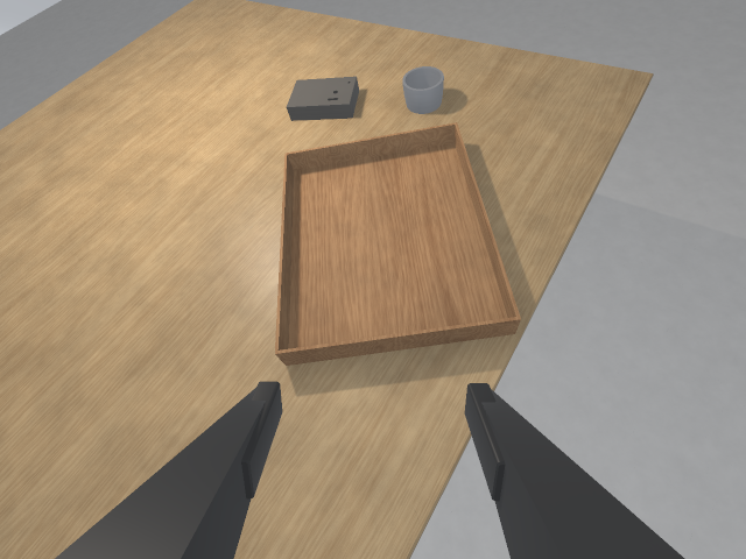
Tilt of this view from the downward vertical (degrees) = 33
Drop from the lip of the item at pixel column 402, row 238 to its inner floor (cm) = 3
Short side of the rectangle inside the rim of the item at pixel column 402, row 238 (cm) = 24
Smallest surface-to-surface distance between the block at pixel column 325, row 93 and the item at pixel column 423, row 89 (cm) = 8
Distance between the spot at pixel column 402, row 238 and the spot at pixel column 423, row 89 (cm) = 25
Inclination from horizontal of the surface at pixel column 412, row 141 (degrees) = 90
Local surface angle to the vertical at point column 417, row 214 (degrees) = 90
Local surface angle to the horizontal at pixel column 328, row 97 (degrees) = 1
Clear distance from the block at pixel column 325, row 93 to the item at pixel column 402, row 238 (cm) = 10
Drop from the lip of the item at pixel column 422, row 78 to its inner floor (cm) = 4
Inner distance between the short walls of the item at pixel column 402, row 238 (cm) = 30
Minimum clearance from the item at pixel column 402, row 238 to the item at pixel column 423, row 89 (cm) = 8
